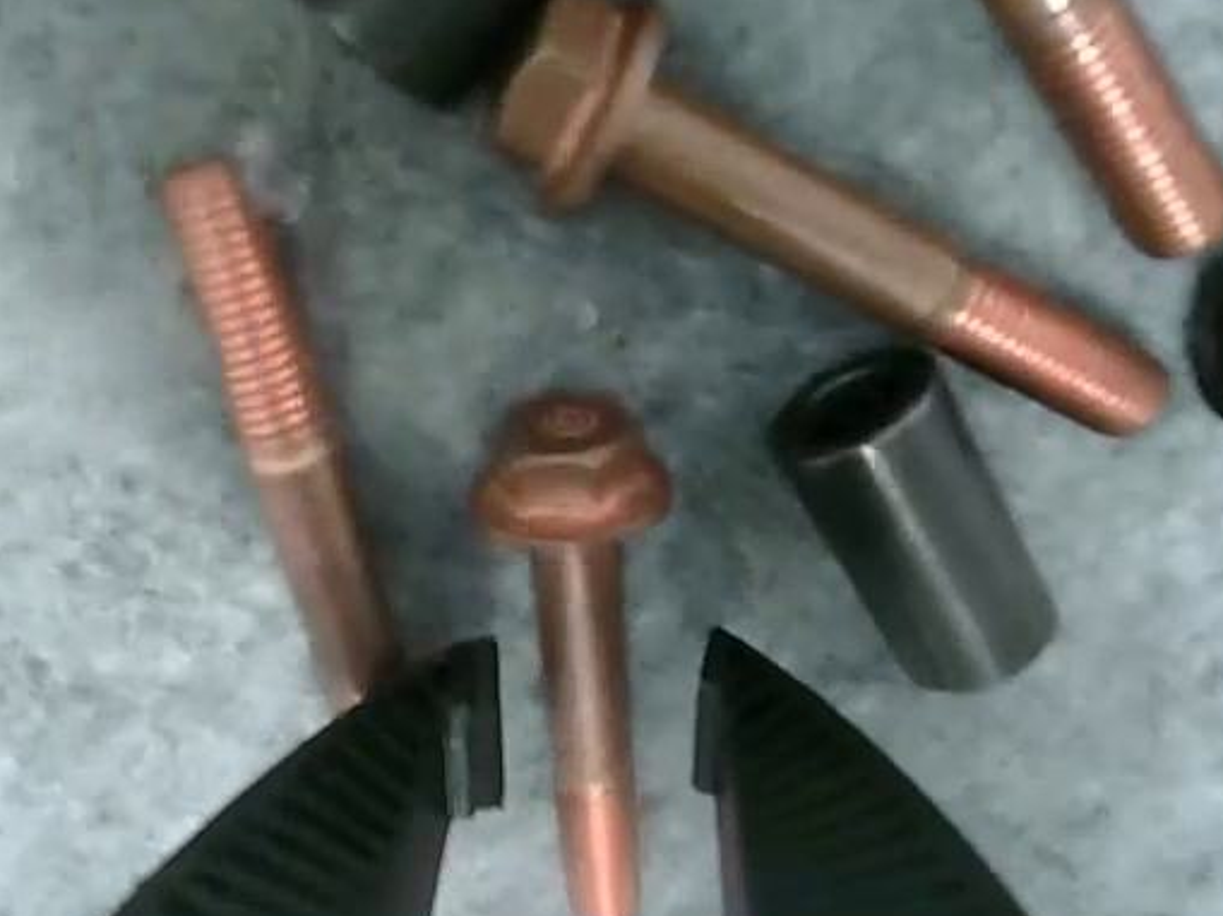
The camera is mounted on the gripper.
the long bolt at (808, 224) depth value (millimetres): 93
longest side of the dark sleeve at (911, 513) (millimetres): 36
the dark sleeve at (911, 513) grip opening (millimetres): 16
true distance the long bolt at (808, 224) to the short copper bolt at (573, 609) (millimetres): 46
